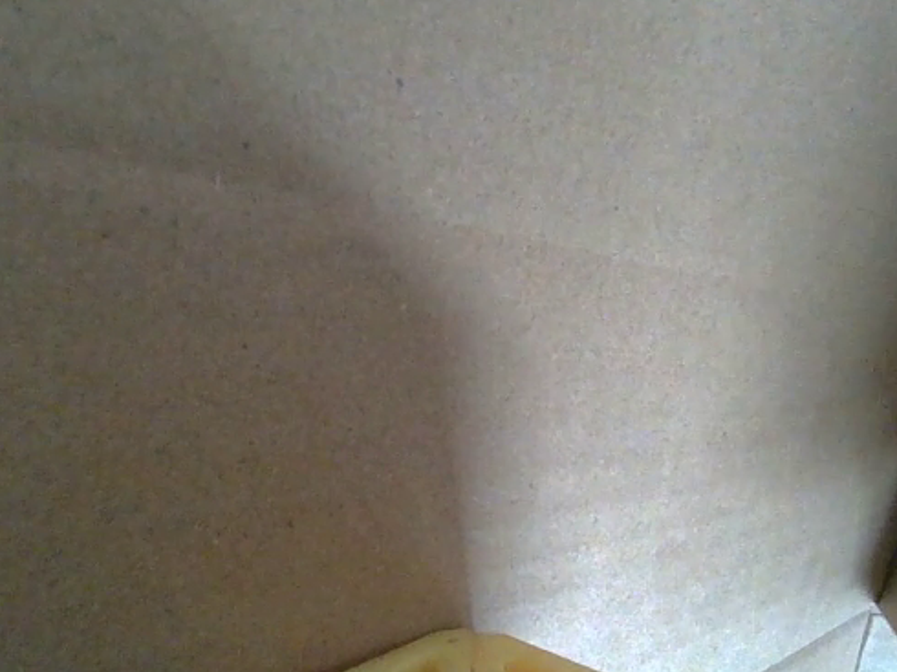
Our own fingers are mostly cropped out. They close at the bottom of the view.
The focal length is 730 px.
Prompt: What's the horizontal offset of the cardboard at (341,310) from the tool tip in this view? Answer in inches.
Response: I'd say 0.5 in to the left.

